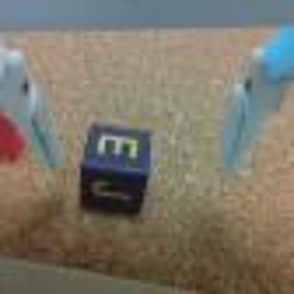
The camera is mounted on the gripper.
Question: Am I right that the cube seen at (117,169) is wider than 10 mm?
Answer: Yep.

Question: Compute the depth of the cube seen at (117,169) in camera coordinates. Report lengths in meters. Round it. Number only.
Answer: 0.19

